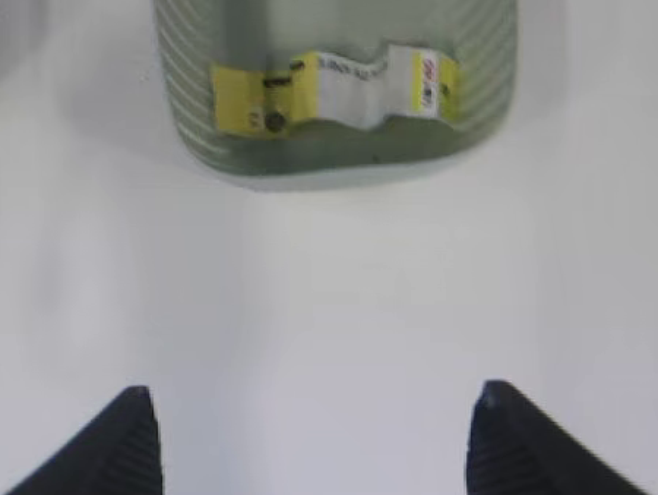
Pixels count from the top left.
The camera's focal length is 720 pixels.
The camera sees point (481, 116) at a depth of 34 cm.
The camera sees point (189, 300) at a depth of 39 cm.
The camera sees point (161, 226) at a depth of 39 cm.
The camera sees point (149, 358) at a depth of 38 cm.
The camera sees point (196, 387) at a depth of 38 cm.
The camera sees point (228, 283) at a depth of 39 cm.
